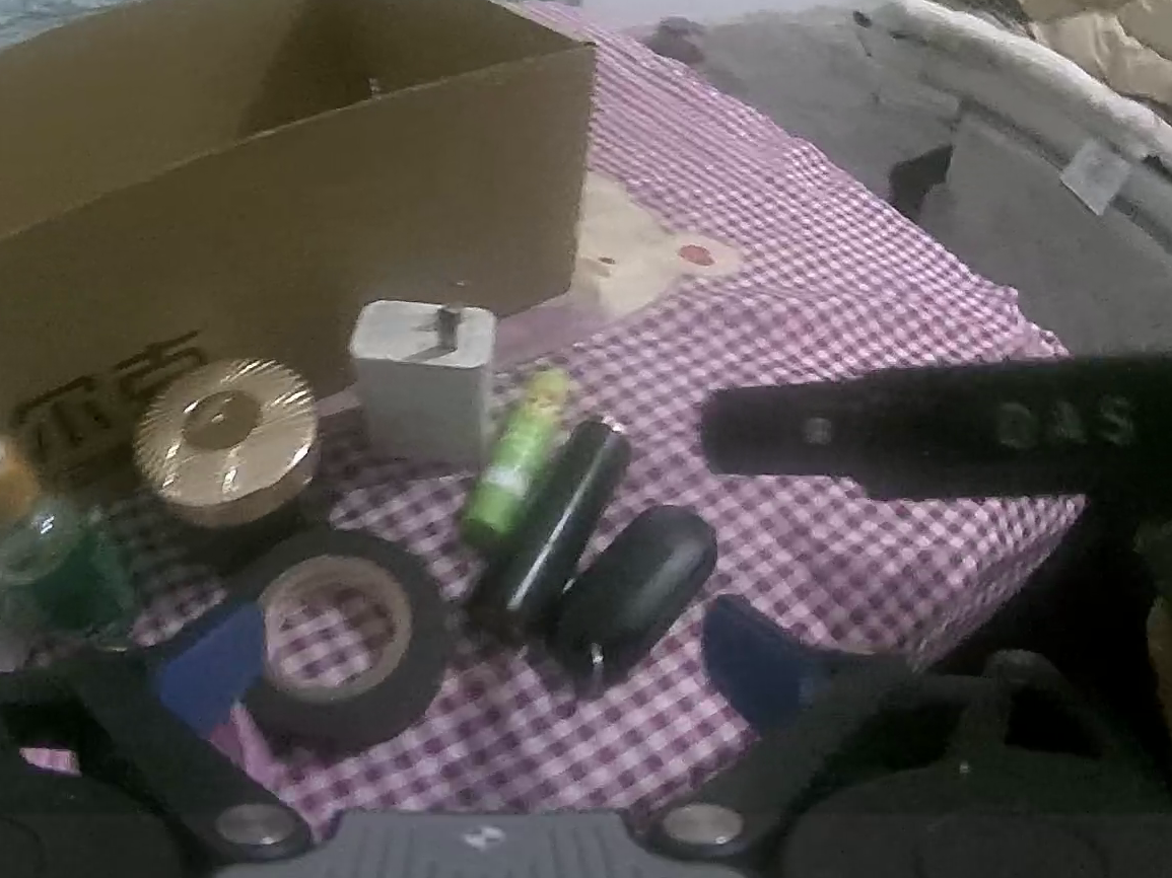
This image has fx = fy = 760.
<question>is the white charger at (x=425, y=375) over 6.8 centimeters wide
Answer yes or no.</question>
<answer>No.</answer>
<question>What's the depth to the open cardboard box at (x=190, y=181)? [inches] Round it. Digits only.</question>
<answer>8</answer>
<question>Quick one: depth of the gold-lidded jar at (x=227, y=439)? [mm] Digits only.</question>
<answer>219</answer>
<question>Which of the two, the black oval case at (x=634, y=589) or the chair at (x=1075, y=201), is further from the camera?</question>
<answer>chair</answer>
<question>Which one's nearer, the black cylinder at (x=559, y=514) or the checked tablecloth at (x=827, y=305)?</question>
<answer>black cylinder</answer>
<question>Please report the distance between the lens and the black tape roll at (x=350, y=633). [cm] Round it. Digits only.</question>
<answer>22</answer>
